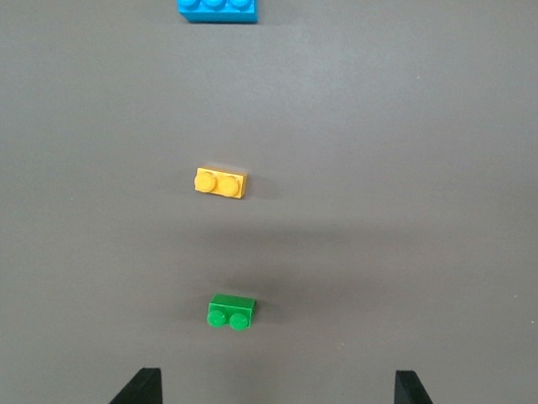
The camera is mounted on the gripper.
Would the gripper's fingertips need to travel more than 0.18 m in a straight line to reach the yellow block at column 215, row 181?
yes
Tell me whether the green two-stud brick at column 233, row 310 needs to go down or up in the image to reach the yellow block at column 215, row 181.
up
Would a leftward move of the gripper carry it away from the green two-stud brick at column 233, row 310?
no
